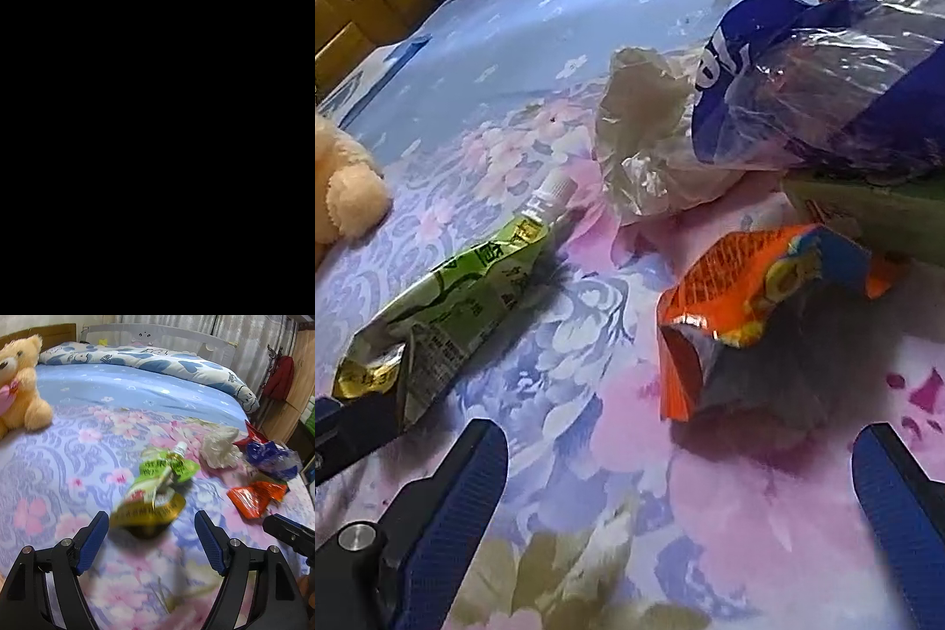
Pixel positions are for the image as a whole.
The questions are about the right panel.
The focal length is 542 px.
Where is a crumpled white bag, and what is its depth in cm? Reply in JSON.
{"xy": [646, 137], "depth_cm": 18.9}
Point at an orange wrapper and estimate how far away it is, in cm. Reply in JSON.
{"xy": [752, 313], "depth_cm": 10.8}
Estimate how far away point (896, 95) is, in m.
0.10
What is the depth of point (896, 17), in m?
0.10
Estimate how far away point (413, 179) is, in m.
0.43
